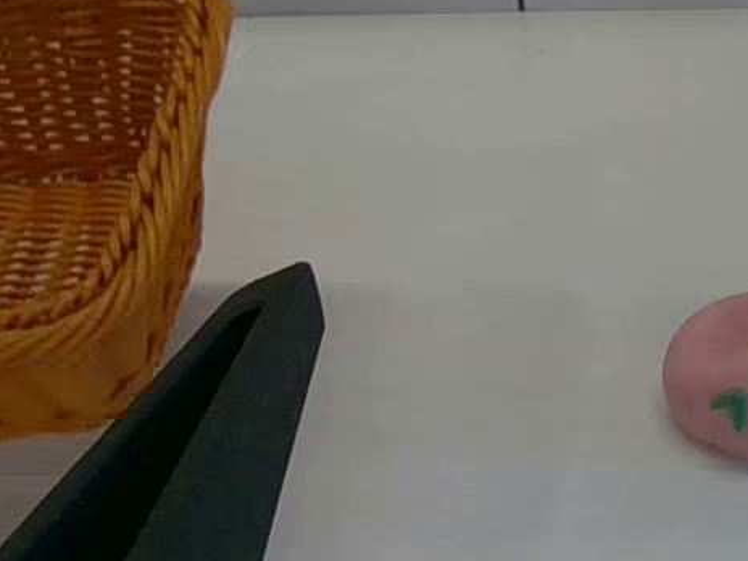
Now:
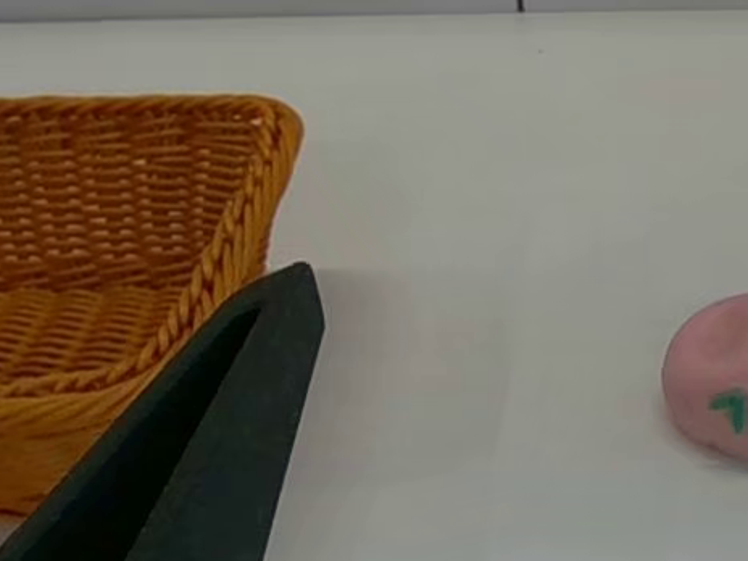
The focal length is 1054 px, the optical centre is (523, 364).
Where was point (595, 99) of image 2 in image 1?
[595, 98]
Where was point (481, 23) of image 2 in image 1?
[480, 21]
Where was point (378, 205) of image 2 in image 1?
[377, 205]
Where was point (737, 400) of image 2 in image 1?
[738, 400]
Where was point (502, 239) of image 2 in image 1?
[502, 239]
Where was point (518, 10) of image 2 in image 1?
[518, 9]
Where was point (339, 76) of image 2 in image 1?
[339, 76]
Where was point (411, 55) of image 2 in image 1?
[411, 54]
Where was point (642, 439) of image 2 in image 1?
[642, 440]
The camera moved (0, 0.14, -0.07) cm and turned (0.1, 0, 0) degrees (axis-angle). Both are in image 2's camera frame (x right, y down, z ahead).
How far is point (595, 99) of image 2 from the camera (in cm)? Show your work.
Same point in image 1: (595, 98)
Lens distortion: small
With the camera's turn undone = (595, 98) rotated by (-0.1, 0, 0) degrees = (595, 100)
Parallax in y = 100 − 99 = 1 px, too small to triangulate
Estimated depth ≈ 57.3 cm
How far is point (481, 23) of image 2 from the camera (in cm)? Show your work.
Same point in image 1: (480, 21)
Lens distortion: small
With the camera's turn undone = (480, 21) rotated by (-0.1, 0, 0) degrees = (480, 23)
Parallax in x = 480 − 481 = -1 px, too small to triangulate
Estimated depth ≈ 64.7 cm
